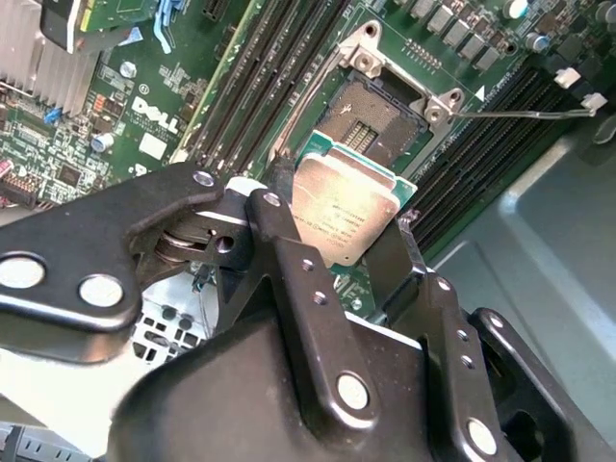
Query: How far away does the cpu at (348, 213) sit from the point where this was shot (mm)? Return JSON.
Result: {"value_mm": 145}
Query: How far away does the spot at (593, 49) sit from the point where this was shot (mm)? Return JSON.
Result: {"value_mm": 184}
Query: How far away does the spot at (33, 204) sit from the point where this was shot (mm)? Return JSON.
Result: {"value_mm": 235}
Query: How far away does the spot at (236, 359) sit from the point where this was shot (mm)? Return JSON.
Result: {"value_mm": 62}
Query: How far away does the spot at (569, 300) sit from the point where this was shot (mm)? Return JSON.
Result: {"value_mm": 162}
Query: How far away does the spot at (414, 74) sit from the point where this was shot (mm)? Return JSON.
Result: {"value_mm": 193}
